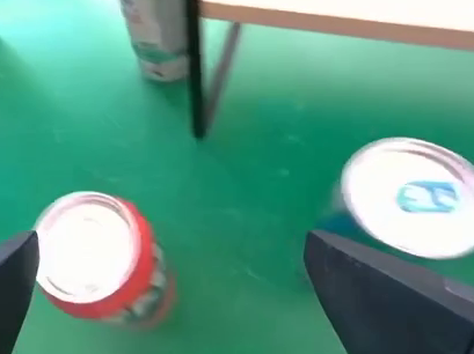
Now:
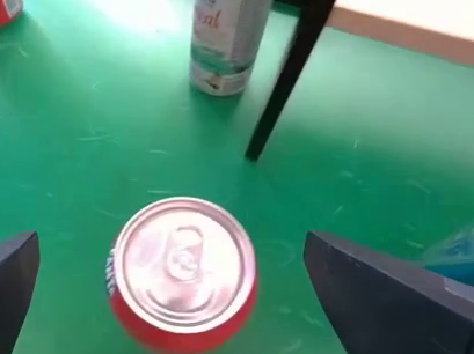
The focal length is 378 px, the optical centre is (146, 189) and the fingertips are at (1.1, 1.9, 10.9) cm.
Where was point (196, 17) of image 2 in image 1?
[126, 19]
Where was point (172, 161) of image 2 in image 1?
[129, 149]
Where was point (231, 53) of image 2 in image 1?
[161, 44]
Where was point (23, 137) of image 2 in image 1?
[2, 146]
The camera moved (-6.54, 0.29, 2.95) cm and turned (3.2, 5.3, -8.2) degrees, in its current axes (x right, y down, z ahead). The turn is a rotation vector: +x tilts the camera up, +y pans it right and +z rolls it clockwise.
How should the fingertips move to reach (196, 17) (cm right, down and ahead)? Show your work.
Match in image 1: (126, 19)
Lens distortion: small
With the camera's turn undone = (126, 19) rotated by (-3.2, -5.3, 8.2) degrees = (114, 39)
Parallax in x = 114 − 196 = -82 px
Pixels from centre = 114 − 146 = -32 px
Depth = (focal length × move right − pixels from centre × move ahead) ÷ parallax = (378 × (-6.54) − (-32) × 2.95) ÷ (-82) = (-2472.12 − (-94.4)) ÷ (-82) = -2377.72 ÷ (-82) = 29.0 cm
Right of the camera = (x − centre x) × depth ÷ focal length = (196 − 146) × 29.0 ÷ 378 = 3.8 cm
Down from the camera = (y − centre y) × depth ÷ focal length = (17 − 189) × 29.0 ÷ 378 = -13.2 cm
From the fingertips = (right, down, depth) − fingertips = (3.8, -13.2, 29.0) − (1.1, 1.9, 10.9) = (2.7, -15.1, 18.1) cm
Between the fingers? no
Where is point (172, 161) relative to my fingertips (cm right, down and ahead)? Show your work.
Match in image 1: (129, 149)
Lens distortion: small
With the camera's turn undone = (129, 149) rotated by (-3.2, -5.3, 8.2) degrees = (98, 165)
Parallax in x = 98 − 172 = -74 px
Pixels from centre = 98 − 146 = -48 px
Depth = (focal length × move right − pixels from centre × move ahead) ÷ parallax = (378 × (-6.54) − (-48) × 2.95) ÷ (-74) = (-2472.12 − (-141.6)) ÷ (-74) = -2330.52 ÷ (-74) = 31.5 cm
Right of the camera = (x − centre x) × depth ÷ focal length = (172 − 146) × 31.5 ÷ 378 = 2.2 cm
Down from the camera = (y − centre y) × depth ÷ focal length = (161 − 189) × 31.5 ÷ 378 = -2.3 cm
From the fingertips = (right, down, depth) − fingertips = (2.2, -2.3, 31.5) − (1.1, 1.9, 10.9) = (1.1, -4.2, 20.6) cm
Between the fingers? no
